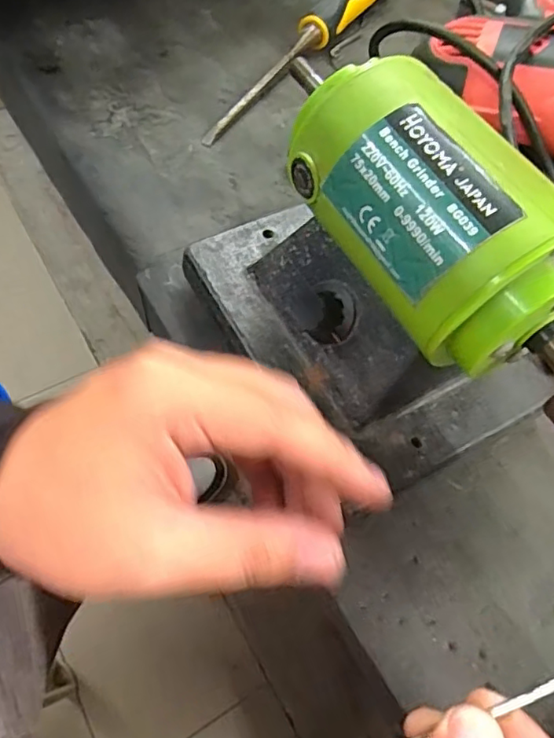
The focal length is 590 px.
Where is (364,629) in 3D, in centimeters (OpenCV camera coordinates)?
(3.5, 10.5, 25.0)

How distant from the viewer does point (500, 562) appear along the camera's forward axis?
0.266 meters

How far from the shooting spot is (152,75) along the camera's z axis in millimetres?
389

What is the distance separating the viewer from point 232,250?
294mm

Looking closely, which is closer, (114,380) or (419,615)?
(114,380)

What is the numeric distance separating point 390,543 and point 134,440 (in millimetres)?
135

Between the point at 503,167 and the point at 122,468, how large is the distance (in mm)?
159

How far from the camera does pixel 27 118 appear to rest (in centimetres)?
37.6

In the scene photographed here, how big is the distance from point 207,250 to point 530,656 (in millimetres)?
224

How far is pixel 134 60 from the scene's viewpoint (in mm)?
393

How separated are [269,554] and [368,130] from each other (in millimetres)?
150

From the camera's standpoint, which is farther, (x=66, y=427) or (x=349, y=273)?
(x=349, y=273)

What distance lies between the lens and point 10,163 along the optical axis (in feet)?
4.230

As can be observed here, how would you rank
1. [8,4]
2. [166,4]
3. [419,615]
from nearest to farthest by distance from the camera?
[419,615], [8,4], [166,4]

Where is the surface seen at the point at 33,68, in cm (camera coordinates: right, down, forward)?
(-16.8, -20.7, 37.9)

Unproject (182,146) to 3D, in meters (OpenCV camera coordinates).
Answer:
(-0.060, -0.142, 0.360)

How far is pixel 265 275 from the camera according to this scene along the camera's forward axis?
28.1 centimetres

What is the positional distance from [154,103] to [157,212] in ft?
0.320

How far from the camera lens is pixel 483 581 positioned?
26.1 cm

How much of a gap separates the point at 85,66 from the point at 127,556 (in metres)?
0.341

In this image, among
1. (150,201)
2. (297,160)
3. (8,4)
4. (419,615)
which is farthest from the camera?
(8,4)

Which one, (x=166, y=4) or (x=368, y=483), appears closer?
(x=368, y=483)

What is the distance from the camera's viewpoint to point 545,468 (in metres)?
0.289
